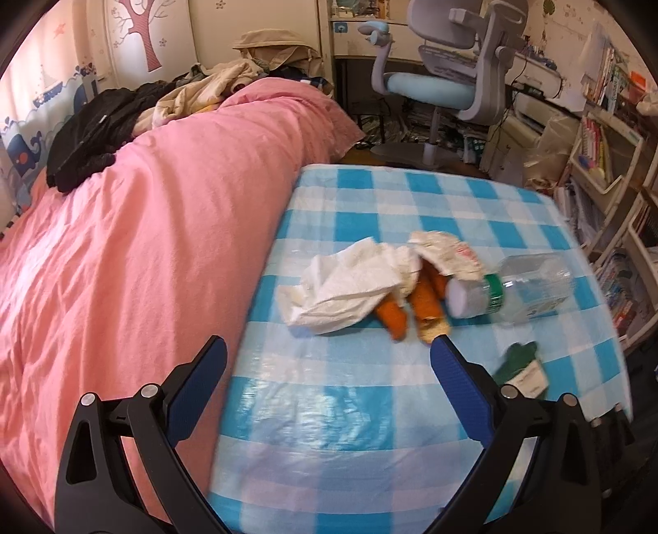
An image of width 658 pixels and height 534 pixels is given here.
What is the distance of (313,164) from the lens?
418 millimetres

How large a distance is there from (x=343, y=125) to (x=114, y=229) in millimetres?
642

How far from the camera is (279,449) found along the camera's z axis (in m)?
0.156

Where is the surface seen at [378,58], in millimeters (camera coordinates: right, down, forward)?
(149, -612, 544)

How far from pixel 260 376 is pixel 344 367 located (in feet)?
0.236

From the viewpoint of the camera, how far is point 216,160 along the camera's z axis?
13.44 inches

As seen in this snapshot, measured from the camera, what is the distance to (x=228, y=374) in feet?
0.632

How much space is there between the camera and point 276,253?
0.283 meters

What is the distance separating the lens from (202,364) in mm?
85

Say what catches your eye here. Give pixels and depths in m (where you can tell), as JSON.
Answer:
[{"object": "grey-blue office chair", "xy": [443, 77], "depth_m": 0.509}, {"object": "blue-and-white checked tablecloth", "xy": [370, 410], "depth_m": 0.176}, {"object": "crumpled printed wrapper", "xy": [448, 254], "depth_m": 0.208}, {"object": "pink cover", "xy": [144, 247], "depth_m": 0.233}, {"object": "empty clear plastic bottle", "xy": [526, 288]}, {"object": "crumpled white tissue", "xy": [349, 283], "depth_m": 0.225}]

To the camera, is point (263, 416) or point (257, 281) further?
point (257, 281)

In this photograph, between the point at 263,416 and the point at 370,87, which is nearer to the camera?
the point at 263,416

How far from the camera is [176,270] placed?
211mm

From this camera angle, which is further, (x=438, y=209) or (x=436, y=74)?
(x=436, y=74)

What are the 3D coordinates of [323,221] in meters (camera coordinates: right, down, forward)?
(-0.005, -0.058, 0.317)

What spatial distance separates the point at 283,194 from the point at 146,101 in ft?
2.416

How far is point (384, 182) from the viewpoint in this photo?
371 mm

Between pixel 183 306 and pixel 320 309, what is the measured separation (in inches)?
4.76
